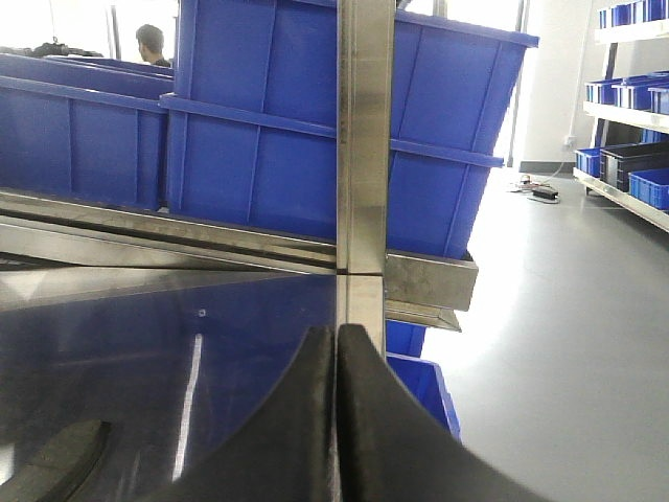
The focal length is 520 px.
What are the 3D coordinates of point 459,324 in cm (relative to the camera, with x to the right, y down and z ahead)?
(18.5, 13.4, 75.9)

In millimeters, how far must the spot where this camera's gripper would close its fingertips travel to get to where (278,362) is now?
369

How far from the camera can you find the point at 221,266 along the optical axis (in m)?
0.695

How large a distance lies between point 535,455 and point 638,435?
406mm

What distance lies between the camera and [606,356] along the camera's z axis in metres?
2.288

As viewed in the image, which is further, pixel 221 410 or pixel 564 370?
pixel 564 370

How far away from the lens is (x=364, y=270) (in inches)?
26.89

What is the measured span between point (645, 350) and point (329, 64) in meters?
2.301

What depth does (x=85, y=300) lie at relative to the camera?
0.599 meters

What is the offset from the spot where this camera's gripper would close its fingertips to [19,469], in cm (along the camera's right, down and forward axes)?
(-21.0, 12.8, 22.5)

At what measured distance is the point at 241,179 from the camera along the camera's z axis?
2.462 ft

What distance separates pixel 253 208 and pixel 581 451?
154.2 cm

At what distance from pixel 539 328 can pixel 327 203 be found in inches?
82.83

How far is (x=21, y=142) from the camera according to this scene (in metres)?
0.790

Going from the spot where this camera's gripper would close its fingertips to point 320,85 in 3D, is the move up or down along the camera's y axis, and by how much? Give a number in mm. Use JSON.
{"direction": "up", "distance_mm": 231}

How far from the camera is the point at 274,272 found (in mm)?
687

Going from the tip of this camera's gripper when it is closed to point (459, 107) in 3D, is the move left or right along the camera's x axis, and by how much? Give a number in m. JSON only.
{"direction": "right", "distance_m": 0.173}

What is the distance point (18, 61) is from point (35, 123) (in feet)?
0.646

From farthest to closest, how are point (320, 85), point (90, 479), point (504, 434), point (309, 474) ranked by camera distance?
point (504, 434)
point (320, 85)
point (90, 479)
point (309, 474)

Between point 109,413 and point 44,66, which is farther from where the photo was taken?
point 44,66

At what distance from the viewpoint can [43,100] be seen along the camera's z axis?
0.761 metres

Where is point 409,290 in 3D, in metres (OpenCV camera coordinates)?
(0.111, 0.083, 0.752)

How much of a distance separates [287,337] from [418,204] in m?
0.327

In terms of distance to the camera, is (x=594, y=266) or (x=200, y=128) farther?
(x=594, y=266)

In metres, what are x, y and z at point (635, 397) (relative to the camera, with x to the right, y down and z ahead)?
(1.159, 0.633, 1.994)

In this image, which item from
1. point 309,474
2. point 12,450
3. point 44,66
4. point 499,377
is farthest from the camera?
point 499,377

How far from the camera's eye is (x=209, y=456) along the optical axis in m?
0.068
